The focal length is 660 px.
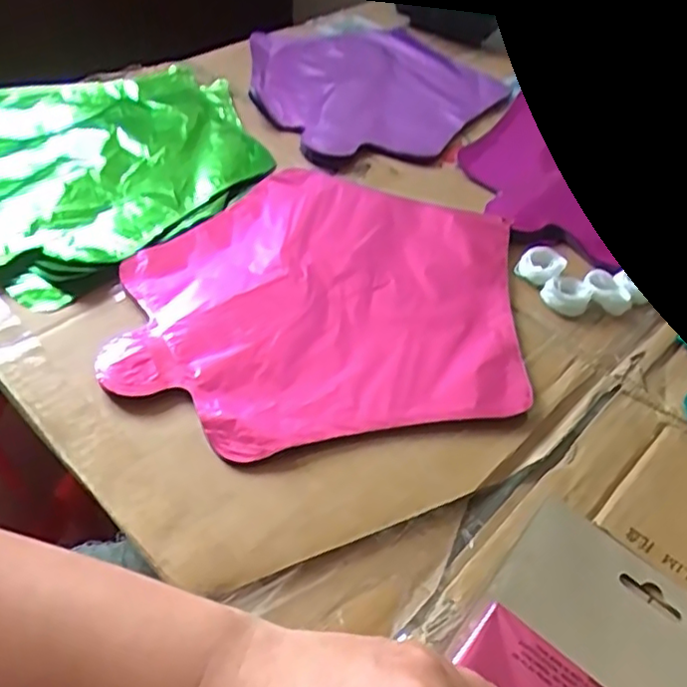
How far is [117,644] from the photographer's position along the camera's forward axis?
0.695 feet

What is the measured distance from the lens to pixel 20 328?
37.8 centimetres

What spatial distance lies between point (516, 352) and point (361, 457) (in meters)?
0.116

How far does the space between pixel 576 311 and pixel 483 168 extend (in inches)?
6.40

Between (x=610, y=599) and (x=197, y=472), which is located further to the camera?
(x=197, y=472)

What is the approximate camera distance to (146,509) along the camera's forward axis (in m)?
0.297

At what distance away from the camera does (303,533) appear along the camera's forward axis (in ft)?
0.971

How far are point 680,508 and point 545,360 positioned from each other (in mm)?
104

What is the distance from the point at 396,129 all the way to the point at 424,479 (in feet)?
1.144

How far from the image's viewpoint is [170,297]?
0.394m

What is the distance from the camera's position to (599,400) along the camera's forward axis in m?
0.364

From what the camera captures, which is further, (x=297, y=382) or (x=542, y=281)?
(x=542, y=281)

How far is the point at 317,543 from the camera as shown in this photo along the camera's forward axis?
0.294m

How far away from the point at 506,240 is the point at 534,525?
21.3 cm

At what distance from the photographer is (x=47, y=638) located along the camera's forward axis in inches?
8.23

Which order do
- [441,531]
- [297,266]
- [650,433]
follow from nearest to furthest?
[441,531] < [650,433] < [297,266]

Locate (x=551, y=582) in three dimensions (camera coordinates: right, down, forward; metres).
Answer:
(0.090, 0.104, 0.284)

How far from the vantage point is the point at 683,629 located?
10.95 inches

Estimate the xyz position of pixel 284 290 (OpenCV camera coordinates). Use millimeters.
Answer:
(-36, -32, 398)

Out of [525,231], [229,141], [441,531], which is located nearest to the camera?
[441,531]

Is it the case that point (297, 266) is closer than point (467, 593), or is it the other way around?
point (467, 593)

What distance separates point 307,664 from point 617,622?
142 mm

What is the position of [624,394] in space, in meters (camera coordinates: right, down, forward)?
(0.157, 0.029, 0.365)
